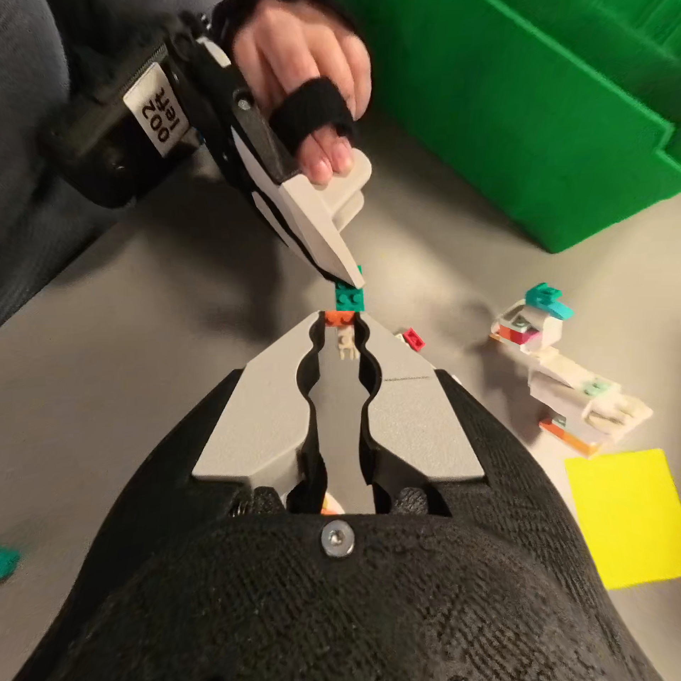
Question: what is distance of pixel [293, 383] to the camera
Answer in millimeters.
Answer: 89 mm

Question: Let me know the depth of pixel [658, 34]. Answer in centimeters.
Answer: 24.3 cm

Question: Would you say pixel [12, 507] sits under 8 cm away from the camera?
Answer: No

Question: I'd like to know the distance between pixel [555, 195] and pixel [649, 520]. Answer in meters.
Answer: 0.234 m

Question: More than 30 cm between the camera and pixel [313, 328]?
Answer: No

